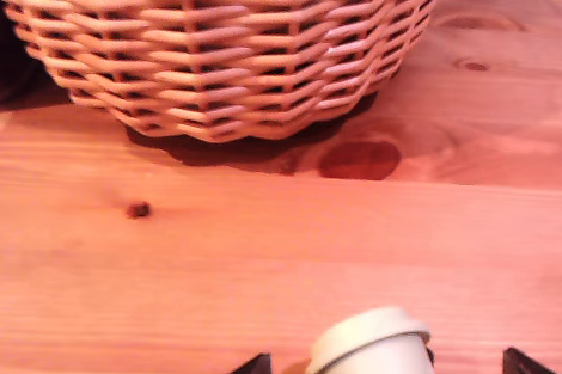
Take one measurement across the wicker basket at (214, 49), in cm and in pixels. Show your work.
Real size ≈ 15.2 cm
Edge pixels: (28, 49), (408, 49)
Size in pixels = 408 − 28 = 380 px
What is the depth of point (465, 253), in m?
0.203
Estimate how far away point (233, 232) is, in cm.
20.4
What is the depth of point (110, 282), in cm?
18.5
